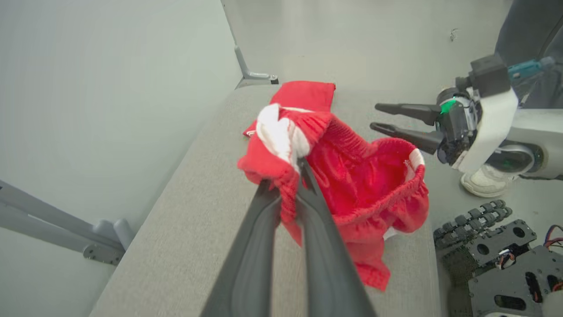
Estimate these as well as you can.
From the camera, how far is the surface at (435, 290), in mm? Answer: approximately 272 millimeters
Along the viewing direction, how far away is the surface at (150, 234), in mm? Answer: approximately 352 millimeters
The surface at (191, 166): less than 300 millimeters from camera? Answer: no
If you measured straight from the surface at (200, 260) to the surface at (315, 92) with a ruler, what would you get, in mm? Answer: approximately 406 millimeters
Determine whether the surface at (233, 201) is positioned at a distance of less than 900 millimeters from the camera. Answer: yes
